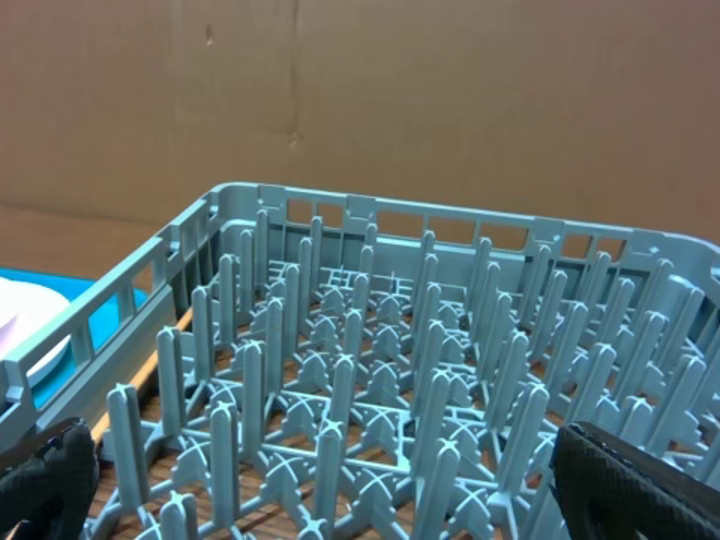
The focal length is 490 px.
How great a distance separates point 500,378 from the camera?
1.106 feet

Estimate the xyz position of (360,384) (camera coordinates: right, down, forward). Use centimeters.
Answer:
(0.0, 9.1, 38.6)

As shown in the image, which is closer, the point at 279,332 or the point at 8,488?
the point at 8,488

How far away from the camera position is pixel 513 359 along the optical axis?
326mm

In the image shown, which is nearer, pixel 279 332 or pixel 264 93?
pixel 279 332

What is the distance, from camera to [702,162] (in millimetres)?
539

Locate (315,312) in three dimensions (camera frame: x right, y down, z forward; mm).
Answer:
(-43, 41, 463)

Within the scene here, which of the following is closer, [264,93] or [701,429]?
[701,429]

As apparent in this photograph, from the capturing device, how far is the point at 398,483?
0.929ft

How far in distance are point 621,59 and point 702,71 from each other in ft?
0.255

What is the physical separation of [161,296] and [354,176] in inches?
11.23

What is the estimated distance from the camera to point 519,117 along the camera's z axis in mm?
535

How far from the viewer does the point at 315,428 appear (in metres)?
0.326

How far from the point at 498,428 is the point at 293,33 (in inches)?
17.26

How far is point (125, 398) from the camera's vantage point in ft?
0.743

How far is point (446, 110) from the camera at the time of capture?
1.766ft

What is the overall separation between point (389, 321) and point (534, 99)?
28.5cm
